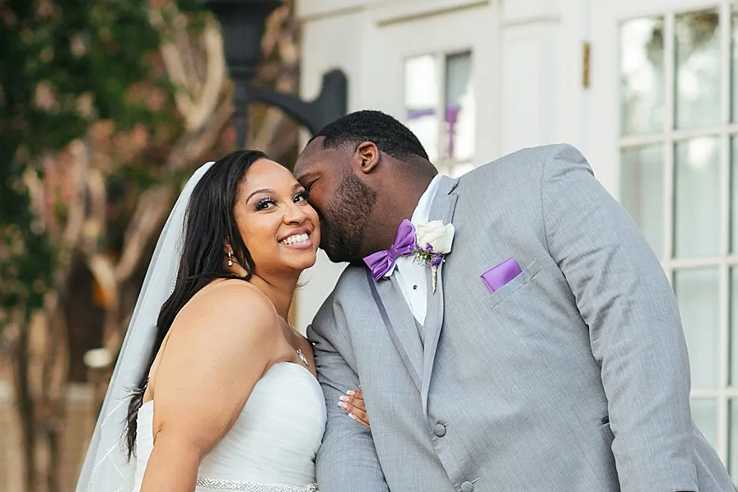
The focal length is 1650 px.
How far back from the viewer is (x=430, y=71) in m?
7.27

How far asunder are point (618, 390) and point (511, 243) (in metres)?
0.50

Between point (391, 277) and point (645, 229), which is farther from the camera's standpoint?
point (645, 229)

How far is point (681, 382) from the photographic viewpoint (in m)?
3.93

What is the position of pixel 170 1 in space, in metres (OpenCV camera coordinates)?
(-1.56, -1.93, 12.92)

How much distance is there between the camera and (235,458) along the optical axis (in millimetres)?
4233

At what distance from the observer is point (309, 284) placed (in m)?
7.43

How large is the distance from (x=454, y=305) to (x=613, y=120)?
98.7 inches

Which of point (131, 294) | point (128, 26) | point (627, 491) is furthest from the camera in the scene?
point (131, 294)

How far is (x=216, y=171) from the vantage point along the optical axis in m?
4.40

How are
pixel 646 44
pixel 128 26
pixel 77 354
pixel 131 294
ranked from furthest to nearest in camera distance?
1. pixel 77 354
2. pixel 131 294
3. pixel 128 26
4. pixel 646 44

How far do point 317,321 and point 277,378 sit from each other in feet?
1.38

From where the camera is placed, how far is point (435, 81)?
285 inches

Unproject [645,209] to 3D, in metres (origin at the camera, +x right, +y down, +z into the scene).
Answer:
(1.08, -0.14, 6.52)

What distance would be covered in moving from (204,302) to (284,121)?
1060 centimetres

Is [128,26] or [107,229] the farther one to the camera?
[107,229]

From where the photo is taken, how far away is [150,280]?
4.51 meters

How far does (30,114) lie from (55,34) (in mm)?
501

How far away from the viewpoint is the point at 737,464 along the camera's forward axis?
6137mm

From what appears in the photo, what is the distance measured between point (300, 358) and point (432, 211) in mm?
527

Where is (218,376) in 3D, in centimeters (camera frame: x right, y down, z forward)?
(-36, 31, 396)

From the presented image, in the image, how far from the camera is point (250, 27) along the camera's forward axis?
6.83 m

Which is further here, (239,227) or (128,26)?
(128,26)
